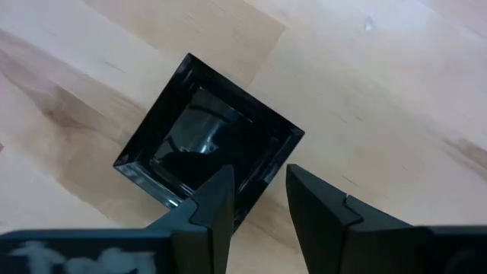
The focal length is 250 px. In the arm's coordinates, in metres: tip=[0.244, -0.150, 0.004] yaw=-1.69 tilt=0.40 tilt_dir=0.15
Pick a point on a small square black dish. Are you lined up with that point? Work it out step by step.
Small square black dish: pixel (208, 129)
Where the gripper would land: (266, 174)
Offset right in the image ≈ -0.029 m
Offset up in the image ≈ 0.022 m
Image right, in the arm's axes = (cos(yaw), sin(yaw)) = (cos(-1.69), sin(-1.69)) = (-0.119, -0.993)
Image up, in the arm's axes = (-sin(yaw), cos(yaw)) = (0.993, -0.119)
Move = offset right * image right + offset up * image up = -0.029 * (-0.119, -0.993) + 0.022 * (0.993, -0.119) = (0.025, 0.026) m
Target = tip + move = (0.244, -0.150) + (0.025, 0.026) = (0.269, -0.124) m
Distance to move = sqrt(0.025^2 + 0.026^2) = 0.036 m
Lined up (within 0.02 m)? 0.036 >= 0.02, so no
